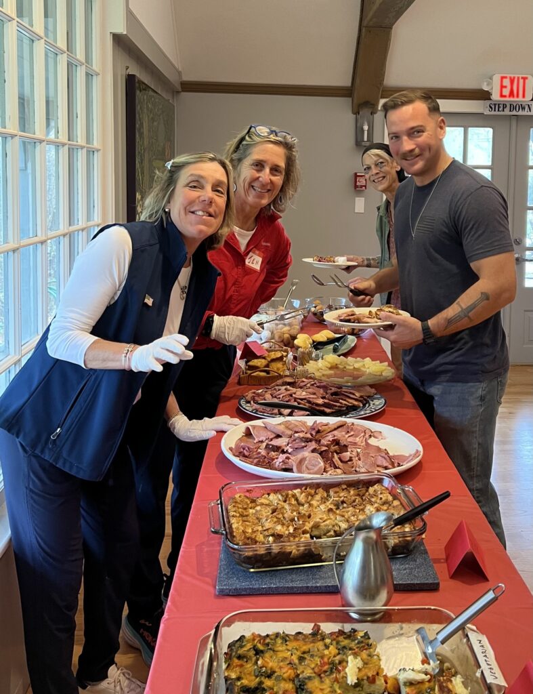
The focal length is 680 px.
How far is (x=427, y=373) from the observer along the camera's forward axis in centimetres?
211

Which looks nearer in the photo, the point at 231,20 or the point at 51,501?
the point at 51,501

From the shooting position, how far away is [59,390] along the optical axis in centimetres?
153

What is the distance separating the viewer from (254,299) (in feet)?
8.79

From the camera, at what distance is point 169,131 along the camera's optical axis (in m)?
4.90

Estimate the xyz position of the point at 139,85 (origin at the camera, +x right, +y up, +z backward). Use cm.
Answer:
(-68, 140, -365)

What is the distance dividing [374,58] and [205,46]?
1285mm

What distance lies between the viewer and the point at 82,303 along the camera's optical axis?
4.85 ft

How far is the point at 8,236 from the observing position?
199 centimetres

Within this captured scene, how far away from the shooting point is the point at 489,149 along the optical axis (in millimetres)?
5957

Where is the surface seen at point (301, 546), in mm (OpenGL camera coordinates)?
(55, -312, -1062)

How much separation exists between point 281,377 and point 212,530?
1.14m

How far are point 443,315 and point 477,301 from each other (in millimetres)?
105

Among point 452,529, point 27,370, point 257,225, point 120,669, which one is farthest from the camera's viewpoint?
point 257,225

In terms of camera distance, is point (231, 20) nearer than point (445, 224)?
No

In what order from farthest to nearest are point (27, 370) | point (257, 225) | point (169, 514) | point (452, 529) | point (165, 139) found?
point (165, 139) > point (169, 514) > point (257, 225) > point (27, 370) > point (452, 529)

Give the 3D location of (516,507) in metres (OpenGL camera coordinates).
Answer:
(1.18, -0.76, -3.21)

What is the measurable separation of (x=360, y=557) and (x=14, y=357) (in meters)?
1.47

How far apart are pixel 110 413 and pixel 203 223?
1.70 ft

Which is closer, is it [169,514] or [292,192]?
[292,192]

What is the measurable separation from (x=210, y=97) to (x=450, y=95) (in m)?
2.00

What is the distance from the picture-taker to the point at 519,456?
391 centimetres

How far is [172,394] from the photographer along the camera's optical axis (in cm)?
209
